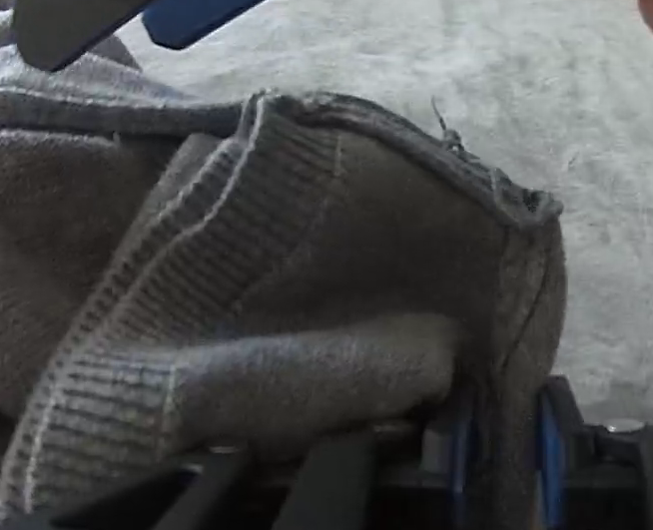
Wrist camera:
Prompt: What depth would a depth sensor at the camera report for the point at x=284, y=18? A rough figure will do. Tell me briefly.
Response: Maybe 36 centimetres.

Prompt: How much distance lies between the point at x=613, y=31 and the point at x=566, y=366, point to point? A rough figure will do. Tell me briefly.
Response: About 28 centimetres, straight-line.

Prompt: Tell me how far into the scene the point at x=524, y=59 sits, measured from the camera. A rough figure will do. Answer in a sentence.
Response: That's 35 centimetres.

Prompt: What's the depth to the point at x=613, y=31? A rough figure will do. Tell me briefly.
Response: Maybe 40 centimetres.

